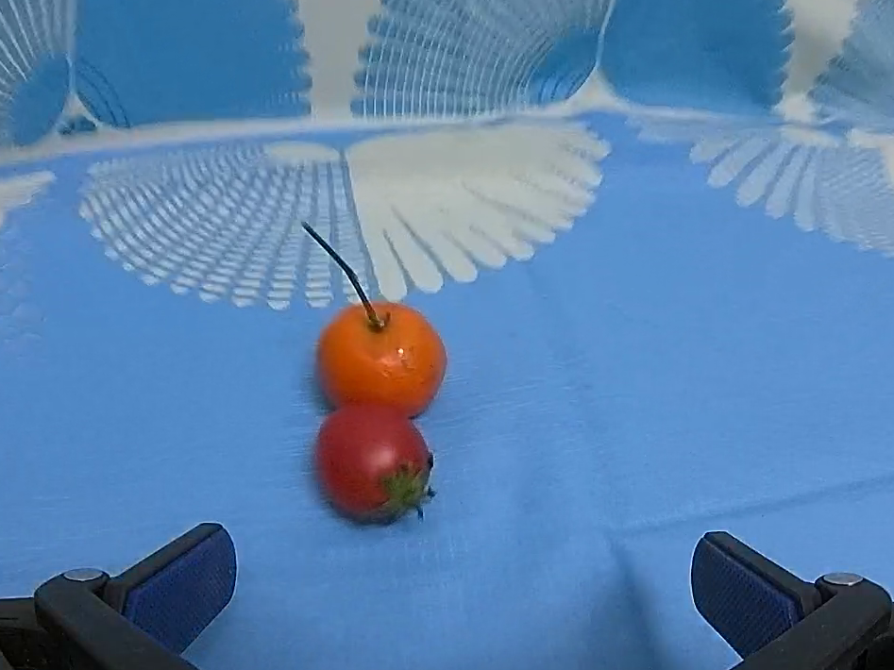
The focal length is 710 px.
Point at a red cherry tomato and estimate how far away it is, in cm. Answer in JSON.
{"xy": [374, 465], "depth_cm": 17.9}
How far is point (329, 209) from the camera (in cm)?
30.1
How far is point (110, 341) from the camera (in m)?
0.237
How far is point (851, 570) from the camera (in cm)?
17.3
